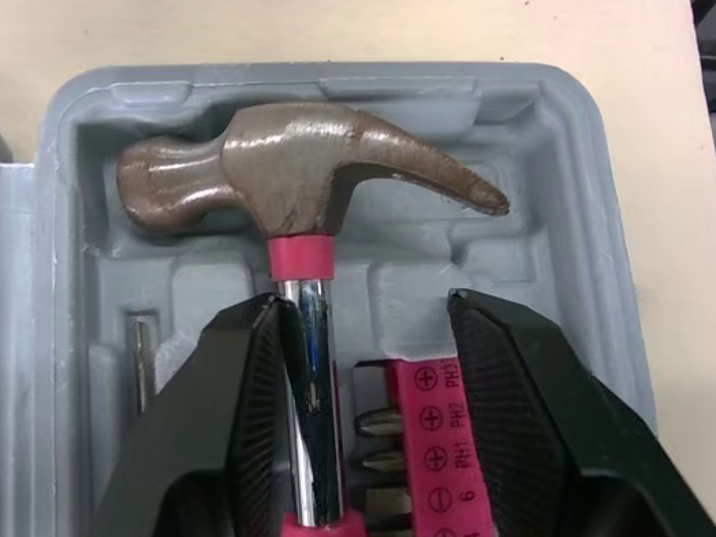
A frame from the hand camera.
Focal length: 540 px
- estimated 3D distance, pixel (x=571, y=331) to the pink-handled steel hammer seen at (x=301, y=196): 67mm.
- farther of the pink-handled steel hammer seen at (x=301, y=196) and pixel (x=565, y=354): The pink-handled steel hammer seen at (x=301, y=196).
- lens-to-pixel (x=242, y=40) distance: 139mm.
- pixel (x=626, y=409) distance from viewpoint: 68mm.
